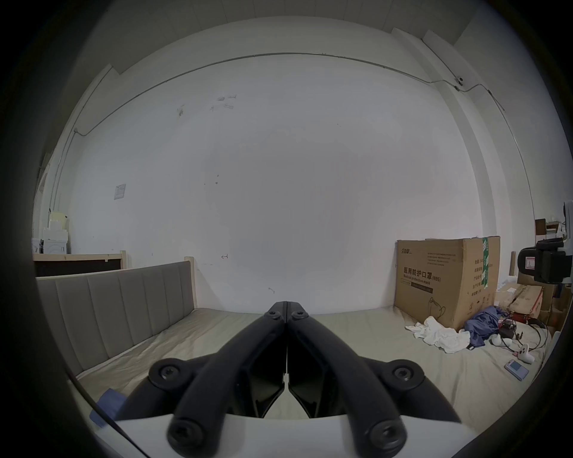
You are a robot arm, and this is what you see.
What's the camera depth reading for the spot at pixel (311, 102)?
Its depth is about 119.7 centimeters.
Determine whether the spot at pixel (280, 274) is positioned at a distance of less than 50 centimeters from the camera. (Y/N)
N
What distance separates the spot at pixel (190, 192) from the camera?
I'd estimate 117.2 centimeters.
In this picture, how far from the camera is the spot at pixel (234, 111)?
The camera is 121.7 centimeters from the spot at pixel (234, 111).
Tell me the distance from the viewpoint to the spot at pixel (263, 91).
It's about 122.7 centimeters away.
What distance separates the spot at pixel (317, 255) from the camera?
I'd estimate 110.3 centimeters.
